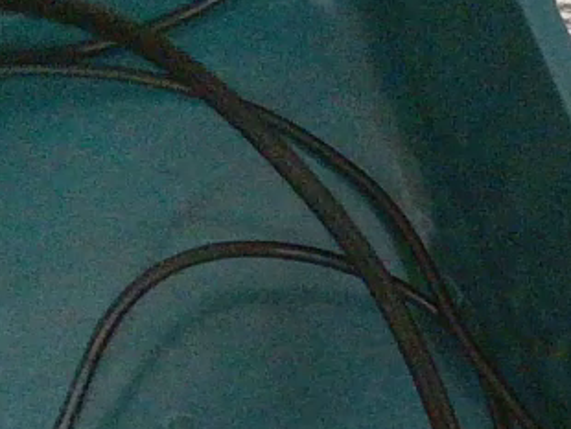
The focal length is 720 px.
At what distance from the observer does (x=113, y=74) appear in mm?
174

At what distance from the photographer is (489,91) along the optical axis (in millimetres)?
131

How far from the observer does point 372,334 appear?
0.516 feet

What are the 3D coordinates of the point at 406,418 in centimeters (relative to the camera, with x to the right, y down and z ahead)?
(2.6, 4.4, 15.2)

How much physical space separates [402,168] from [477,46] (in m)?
0.04

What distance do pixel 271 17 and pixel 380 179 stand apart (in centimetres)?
4.8

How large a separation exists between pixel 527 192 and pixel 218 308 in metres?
0.07

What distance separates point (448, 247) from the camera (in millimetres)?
160

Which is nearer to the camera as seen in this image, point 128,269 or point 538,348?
point 538,348

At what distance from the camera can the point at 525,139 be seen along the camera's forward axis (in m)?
0.12

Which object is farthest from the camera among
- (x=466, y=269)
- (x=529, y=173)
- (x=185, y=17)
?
(x=185, y=17)

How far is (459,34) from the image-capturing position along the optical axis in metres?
0.14

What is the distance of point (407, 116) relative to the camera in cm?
16.8

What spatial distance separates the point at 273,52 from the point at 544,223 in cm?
8.3

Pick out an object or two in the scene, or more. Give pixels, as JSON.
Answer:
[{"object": "black cable", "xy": [404, 319]}]

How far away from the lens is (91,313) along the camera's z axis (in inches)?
6.41

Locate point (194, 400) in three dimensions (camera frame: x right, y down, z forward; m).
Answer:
(-0.019, 0.040, 0.156)

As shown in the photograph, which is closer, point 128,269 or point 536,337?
point 536,337
